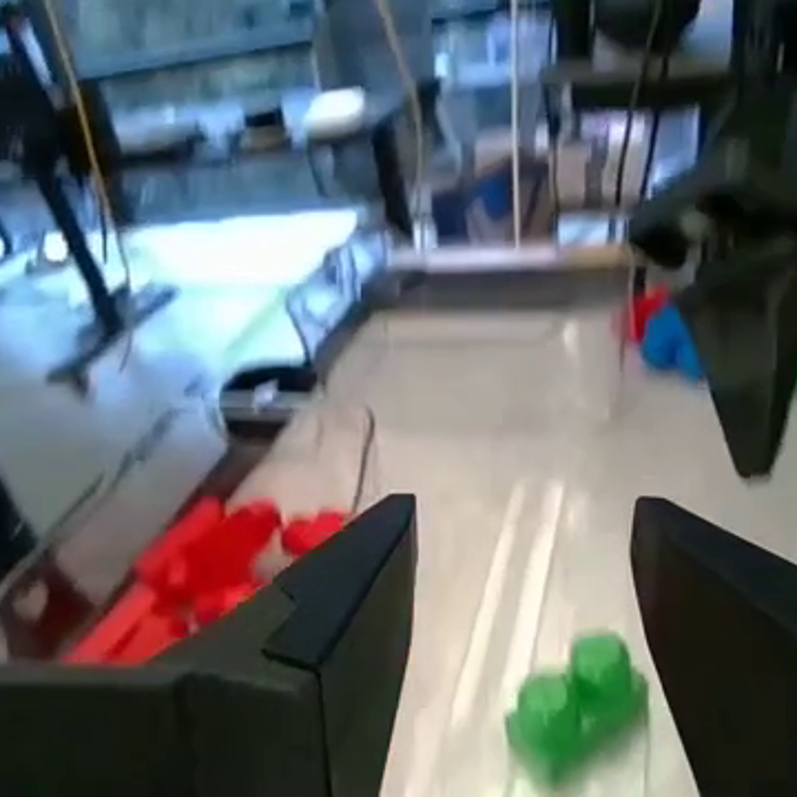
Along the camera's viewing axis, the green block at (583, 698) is 32 centimeters out.
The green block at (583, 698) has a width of 4 centimeters.
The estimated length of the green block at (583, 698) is 7 centimeters.
